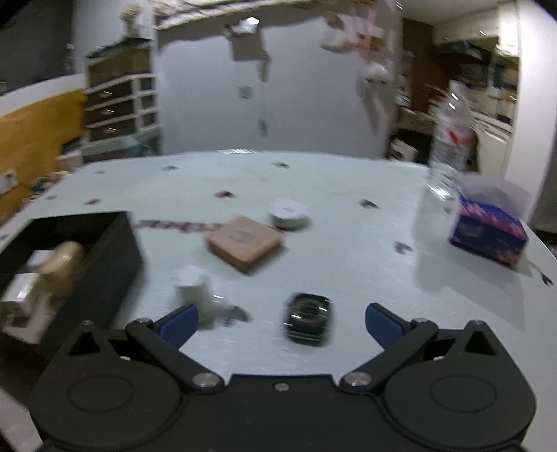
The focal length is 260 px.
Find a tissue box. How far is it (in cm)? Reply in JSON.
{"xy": [486, 231], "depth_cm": 25.7}
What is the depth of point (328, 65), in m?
0.896
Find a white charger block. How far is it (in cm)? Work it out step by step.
Pixel: (287, 214)
Edge pixels: (269, 214), (307, 214)
Apparent span = 307 - 269 = 38 px
Actual span ≈ 4.8 cm
Distance from the camera = focal length * actual span / apparent span = 260 * 4.8 / 38 = 32.8 cm
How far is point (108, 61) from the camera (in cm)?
75.4
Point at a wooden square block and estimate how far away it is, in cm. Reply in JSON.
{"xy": [242, 242], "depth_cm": 27.6}
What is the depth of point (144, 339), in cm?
7.0
